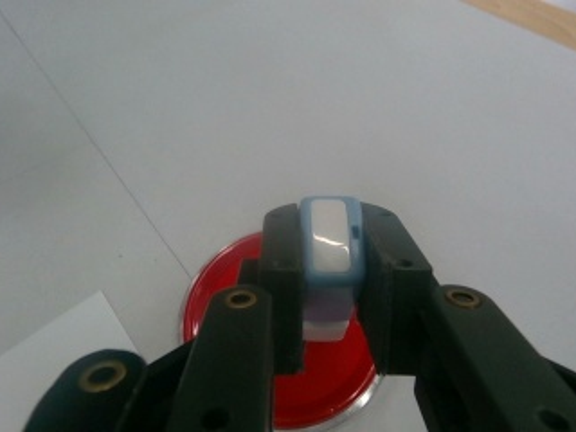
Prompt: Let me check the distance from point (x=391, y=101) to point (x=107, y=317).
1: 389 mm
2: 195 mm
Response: 2

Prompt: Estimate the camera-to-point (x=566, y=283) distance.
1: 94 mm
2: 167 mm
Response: 2

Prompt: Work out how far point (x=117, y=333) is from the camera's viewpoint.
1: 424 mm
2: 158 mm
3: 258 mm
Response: 2

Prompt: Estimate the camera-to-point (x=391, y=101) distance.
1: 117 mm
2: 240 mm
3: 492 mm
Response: 2

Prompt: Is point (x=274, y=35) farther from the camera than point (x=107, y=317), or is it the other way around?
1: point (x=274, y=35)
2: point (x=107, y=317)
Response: 1

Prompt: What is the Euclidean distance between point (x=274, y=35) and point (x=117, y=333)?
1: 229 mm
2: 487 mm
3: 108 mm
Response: 1

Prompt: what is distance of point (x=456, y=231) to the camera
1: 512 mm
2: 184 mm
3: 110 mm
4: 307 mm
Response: 2

